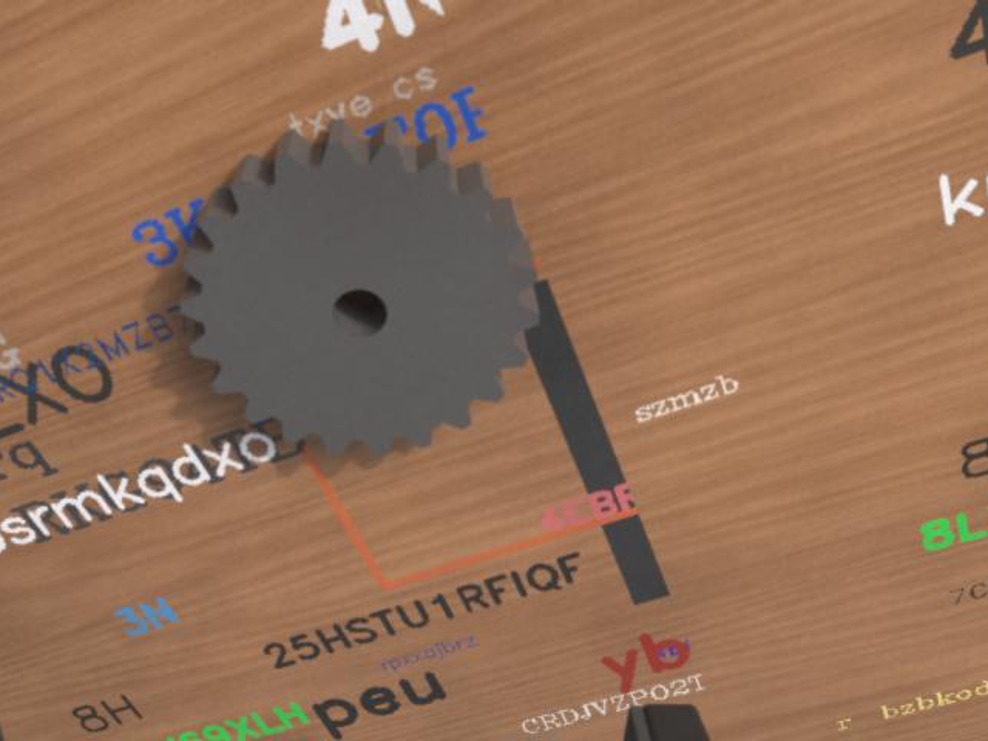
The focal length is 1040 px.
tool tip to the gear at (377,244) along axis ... 47 mm
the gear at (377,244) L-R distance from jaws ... right by 8 mm
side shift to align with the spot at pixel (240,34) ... left by 11 mm
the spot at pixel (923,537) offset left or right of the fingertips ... right by 109 mm
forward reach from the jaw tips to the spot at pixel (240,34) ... 56 mm
